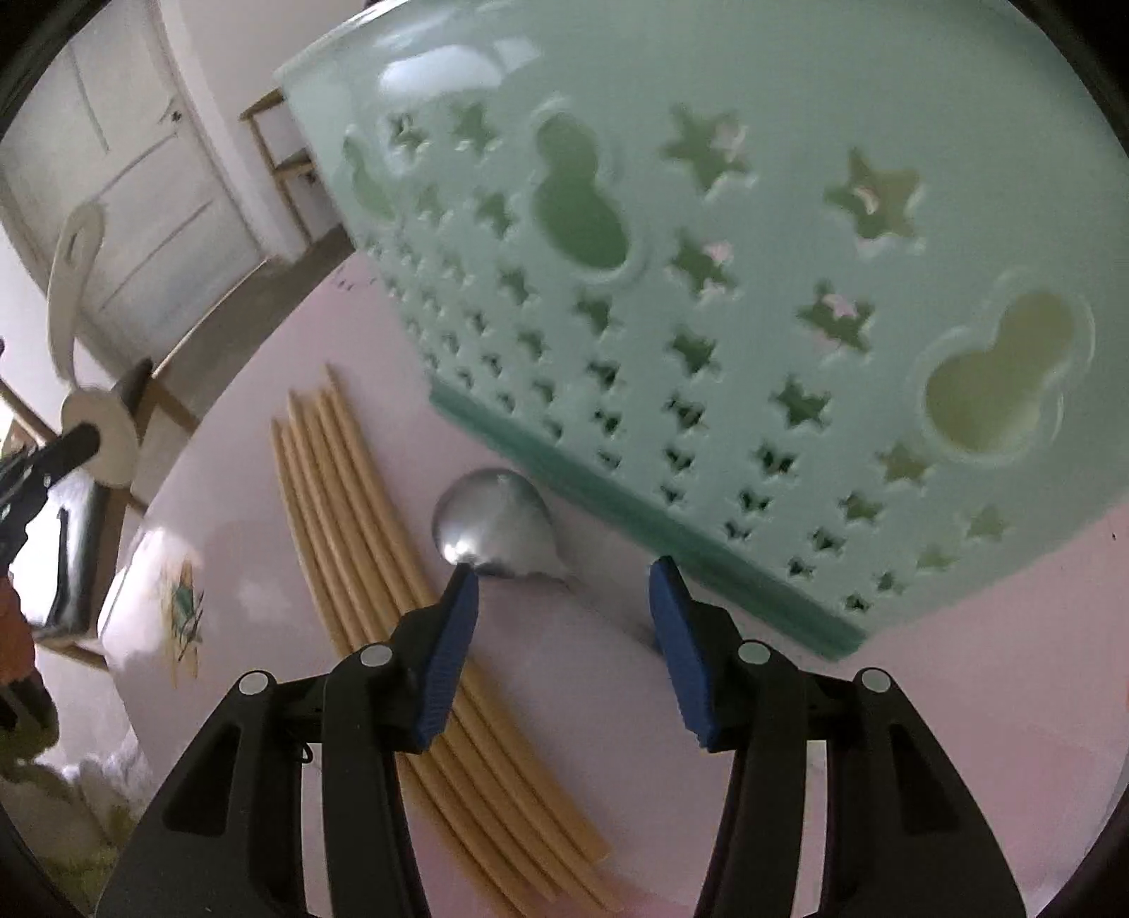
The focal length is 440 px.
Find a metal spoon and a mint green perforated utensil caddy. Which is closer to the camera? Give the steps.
Metal spoon: at (492, 521), depth ~ 13.6 cm
Mint green perforated utensil caddy: at (782, 284), depth ~ 4.6 cm
Compare the depths: 4.6 < 13.6
Closer: mint green perforated utensil caddy
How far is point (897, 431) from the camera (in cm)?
4.8
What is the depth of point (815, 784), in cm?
9.3
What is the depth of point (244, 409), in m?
0.22
